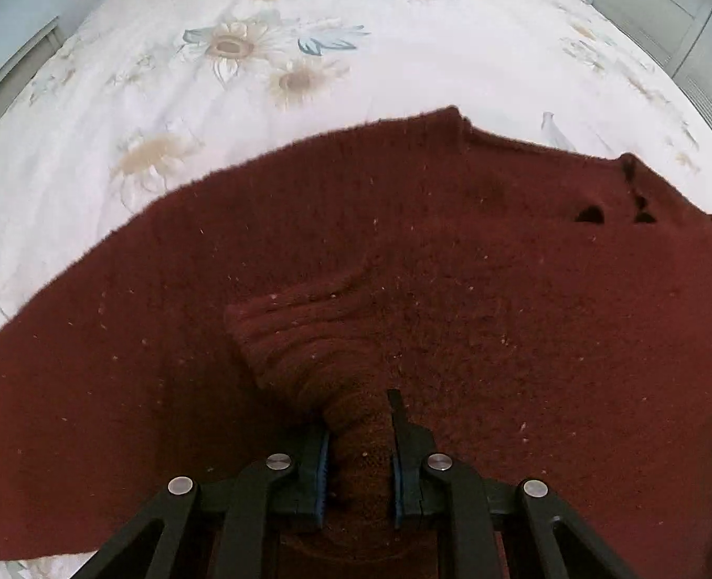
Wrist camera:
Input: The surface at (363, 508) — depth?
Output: 7.6 cm.
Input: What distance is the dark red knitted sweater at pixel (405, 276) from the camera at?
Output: 13.7 cm.
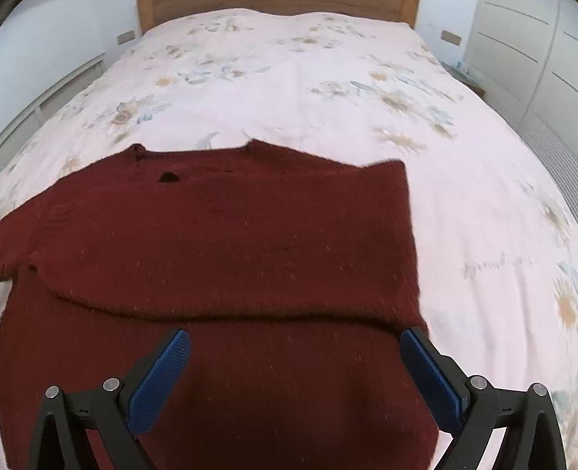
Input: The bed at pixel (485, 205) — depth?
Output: 26.3 cm.
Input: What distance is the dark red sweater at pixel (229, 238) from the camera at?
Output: 20.6 cm.
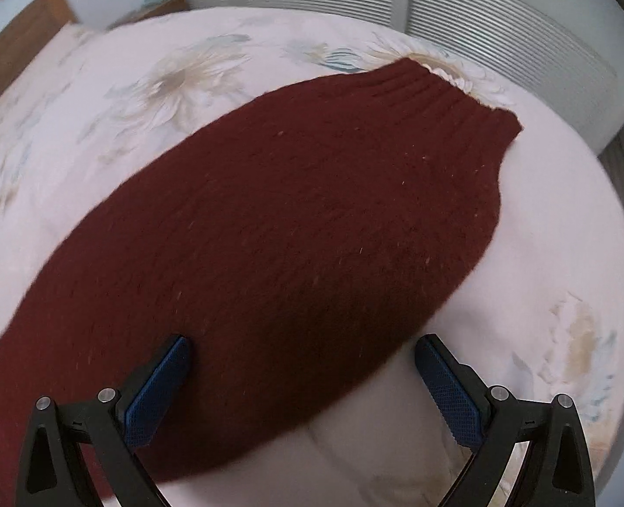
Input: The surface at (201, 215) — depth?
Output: 12.8 cm.
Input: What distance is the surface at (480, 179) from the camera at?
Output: 12.8 cm.
